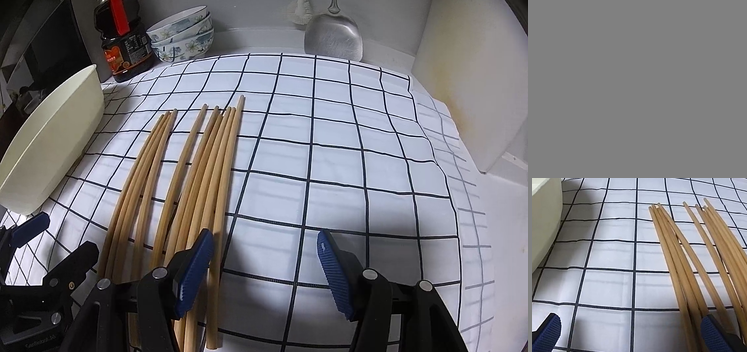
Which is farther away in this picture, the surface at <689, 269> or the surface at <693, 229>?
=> the surface at <693, 229>
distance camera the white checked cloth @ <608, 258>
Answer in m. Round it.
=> 0.17 m
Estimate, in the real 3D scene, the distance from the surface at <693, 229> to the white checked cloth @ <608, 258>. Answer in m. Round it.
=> 0.11 m
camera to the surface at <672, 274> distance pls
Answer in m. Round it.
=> 0.16 m
